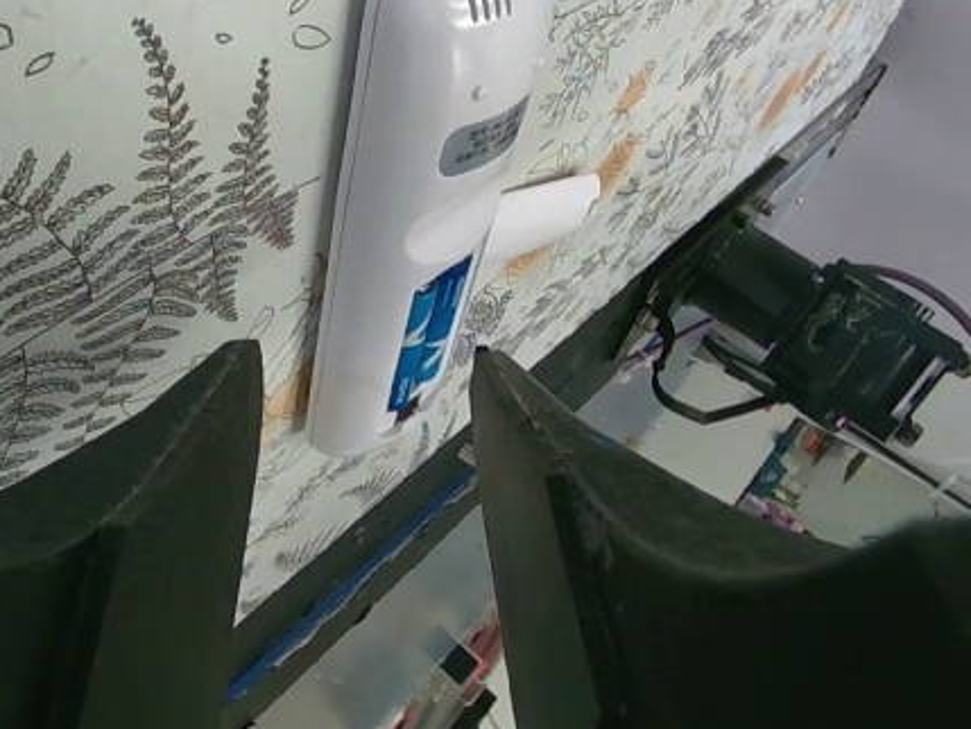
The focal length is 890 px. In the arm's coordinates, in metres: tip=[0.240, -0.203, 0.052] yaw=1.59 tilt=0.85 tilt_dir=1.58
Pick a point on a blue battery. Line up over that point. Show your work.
Blue battery: pixel (408, 363)
Where the gripper would land: (216, 250)
Gap right in the picture ≈ 0.034 m
Gap up in the picture ≈ -0.056 m
Picture right, in the arm's axes = (cos(yaw), sin(yaw)) = (cos(1.59), sin(1.59)) = (-0.019, 1.000)
Picture up, in the arm's axes = (-sin(yaw), cos(yaw)) = (-1.000, -0.019)
Move = gap right · picture right + gap up · picture up = 0.034 · (-0.019, 1.000) + (-0.056) · (-1.000, -0.019) = (0.055, 0.035) m
New position = tip + move = (0.240, -0.203) + (0.055, 0.035) = (0.295, -0.168) m
Distance to move = √(0.055² + 0.035²) = 0.065 m
Already lined up (within 0.02 m)? 0.065 ≥ 0.02, so no
